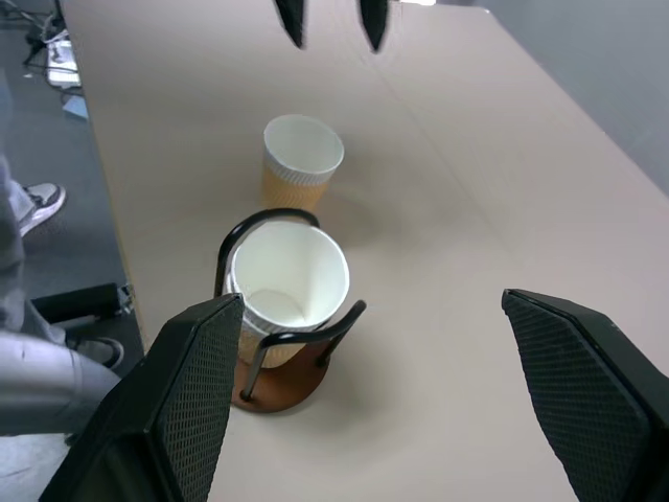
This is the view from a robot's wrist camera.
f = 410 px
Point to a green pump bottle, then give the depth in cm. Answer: There isn't a green pump bottle in this view.
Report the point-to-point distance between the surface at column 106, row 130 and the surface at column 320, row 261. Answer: ~28.1 cm
